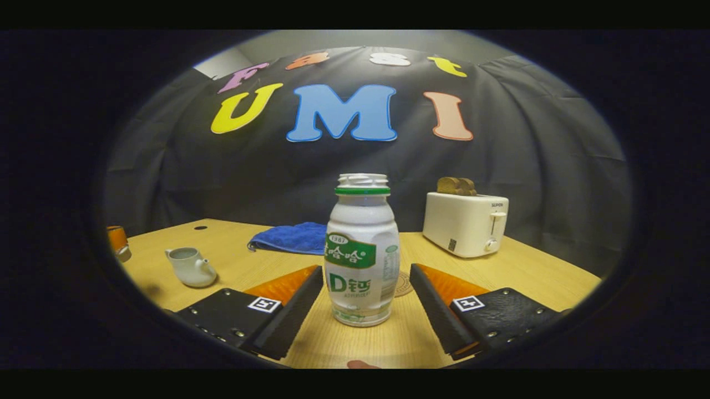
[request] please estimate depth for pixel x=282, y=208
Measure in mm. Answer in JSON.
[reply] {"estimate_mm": 534}
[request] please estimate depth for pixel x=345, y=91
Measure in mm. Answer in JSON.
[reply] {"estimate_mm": 420}
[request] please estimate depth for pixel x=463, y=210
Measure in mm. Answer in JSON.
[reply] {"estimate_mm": 301}
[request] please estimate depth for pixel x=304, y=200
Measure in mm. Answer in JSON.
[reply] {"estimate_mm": 524}
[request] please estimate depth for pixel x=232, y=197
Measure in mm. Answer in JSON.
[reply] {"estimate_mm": 531}
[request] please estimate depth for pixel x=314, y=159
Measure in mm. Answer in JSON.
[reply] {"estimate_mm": 489}
